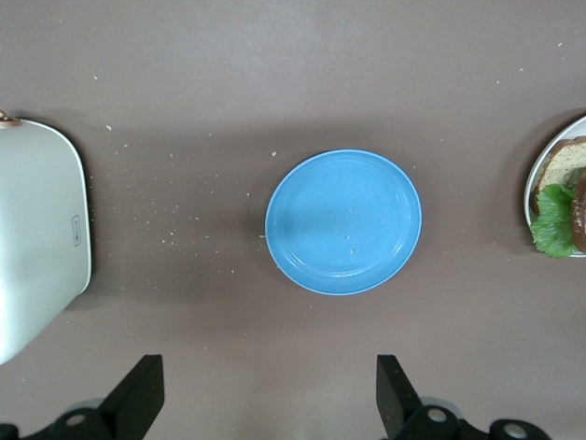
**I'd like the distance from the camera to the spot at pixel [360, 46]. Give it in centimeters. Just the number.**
40.7

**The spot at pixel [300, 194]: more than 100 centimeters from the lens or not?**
no

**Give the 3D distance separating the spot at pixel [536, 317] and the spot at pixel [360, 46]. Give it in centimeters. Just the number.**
47.7

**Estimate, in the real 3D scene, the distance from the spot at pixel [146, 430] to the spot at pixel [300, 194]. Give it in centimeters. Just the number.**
34.9

